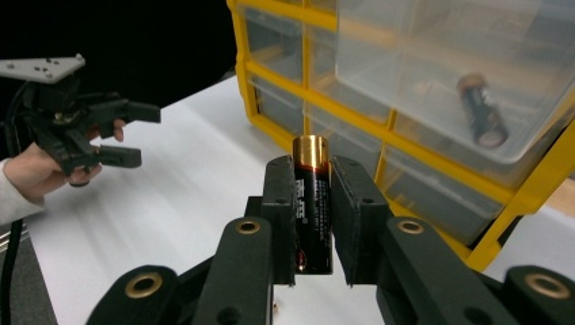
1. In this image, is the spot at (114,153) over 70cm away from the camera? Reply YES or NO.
NO
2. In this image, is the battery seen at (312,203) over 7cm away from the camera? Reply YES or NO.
YES
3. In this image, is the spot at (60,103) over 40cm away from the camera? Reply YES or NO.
NO
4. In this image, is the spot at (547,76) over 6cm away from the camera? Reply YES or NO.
YES
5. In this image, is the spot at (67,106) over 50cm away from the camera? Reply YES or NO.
NO
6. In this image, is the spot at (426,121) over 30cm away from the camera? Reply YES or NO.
NO
